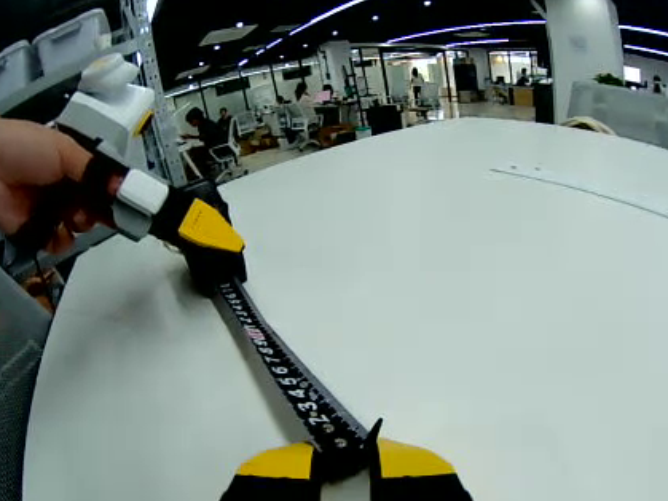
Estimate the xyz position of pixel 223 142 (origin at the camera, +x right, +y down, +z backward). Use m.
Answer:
(-1.456, -1.447, -4.162)

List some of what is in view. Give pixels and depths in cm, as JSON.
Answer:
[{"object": "blade", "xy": [287, 375], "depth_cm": 14.8}, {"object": "case", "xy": [219, 264], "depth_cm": 25.1}]

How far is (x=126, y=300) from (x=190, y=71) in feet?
21.495

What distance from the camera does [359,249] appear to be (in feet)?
0.913

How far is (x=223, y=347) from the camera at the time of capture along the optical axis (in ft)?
0.651

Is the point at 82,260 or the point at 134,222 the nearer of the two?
the point at 134,222

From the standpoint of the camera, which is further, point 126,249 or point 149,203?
point 126,249

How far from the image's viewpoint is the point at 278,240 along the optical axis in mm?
331

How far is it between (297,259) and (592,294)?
229 millimetres

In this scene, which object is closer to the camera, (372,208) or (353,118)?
(372,208)

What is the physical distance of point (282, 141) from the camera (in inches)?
219.63

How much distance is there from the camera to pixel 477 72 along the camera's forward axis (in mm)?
5328

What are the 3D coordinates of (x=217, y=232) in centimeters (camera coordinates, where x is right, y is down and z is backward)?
(-8.4, -1.4, -23.4)

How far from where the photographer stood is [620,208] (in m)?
0.263

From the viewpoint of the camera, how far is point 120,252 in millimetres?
435

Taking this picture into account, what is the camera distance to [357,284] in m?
0.232

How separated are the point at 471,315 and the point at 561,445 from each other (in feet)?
0.311

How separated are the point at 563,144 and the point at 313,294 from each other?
0.619 meters
